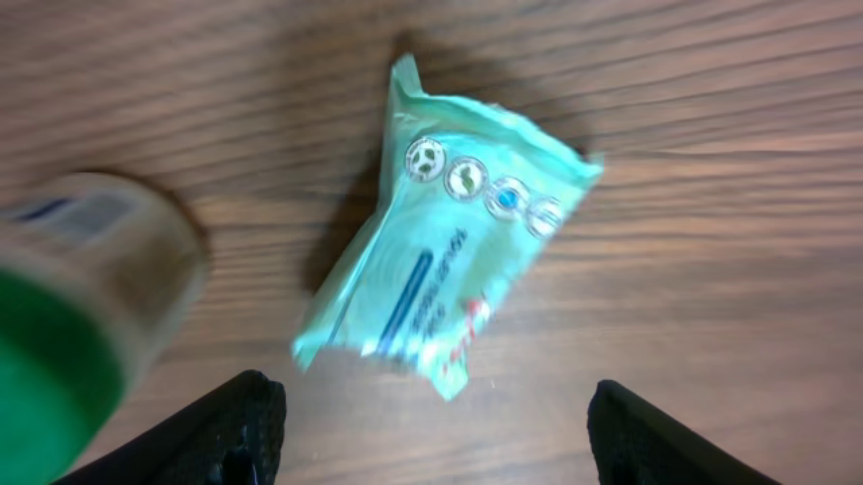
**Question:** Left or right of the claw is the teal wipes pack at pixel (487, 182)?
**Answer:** right

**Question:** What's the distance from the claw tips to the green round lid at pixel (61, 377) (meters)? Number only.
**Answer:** 0.093

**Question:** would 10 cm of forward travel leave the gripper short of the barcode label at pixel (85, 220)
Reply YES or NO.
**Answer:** NO

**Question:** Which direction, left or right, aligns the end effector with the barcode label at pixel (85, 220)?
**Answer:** left

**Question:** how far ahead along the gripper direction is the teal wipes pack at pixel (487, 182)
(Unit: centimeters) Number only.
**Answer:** 6.8

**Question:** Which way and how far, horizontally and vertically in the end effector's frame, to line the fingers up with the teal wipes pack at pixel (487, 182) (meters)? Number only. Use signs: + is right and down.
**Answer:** (0.019, -0.027)

